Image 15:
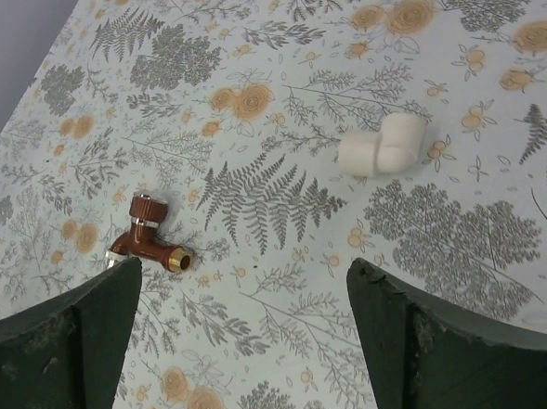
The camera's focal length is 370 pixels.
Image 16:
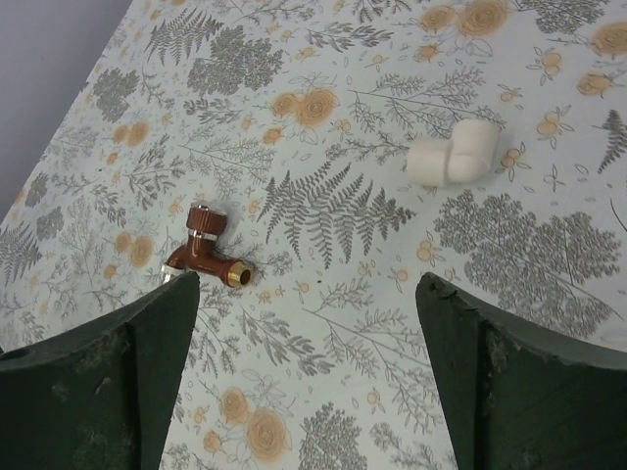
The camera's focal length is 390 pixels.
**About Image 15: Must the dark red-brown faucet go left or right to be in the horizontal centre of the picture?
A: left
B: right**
B: right

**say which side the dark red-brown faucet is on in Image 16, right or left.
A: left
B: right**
A: left

